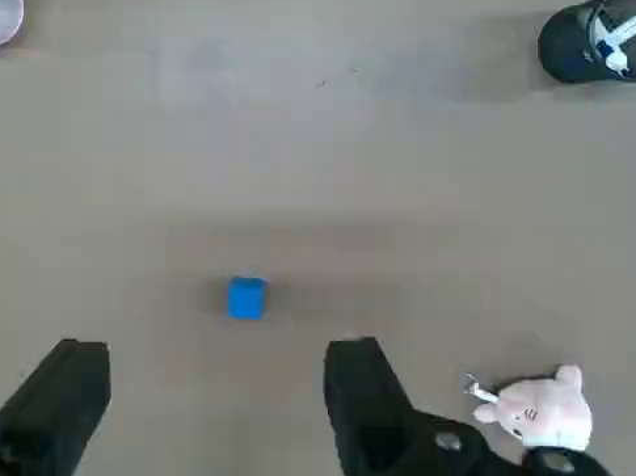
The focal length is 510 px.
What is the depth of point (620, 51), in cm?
46.5
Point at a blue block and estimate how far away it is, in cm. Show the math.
Pixel: (247, 291)
Edges: (245, 317), (248, 278)
Apparent size = √((248 − 245)² + (317 − 278)²) = 39 px
True size ≈ 4.2 cm
Distance from the camera = focal length × true size / apparent size = 510 × 4.2 / 39 = 54.9 cm
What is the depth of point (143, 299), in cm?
58.9
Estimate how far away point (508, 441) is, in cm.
59.2
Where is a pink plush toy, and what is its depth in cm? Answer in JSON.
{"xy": [544, 412], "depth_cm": 52.3}
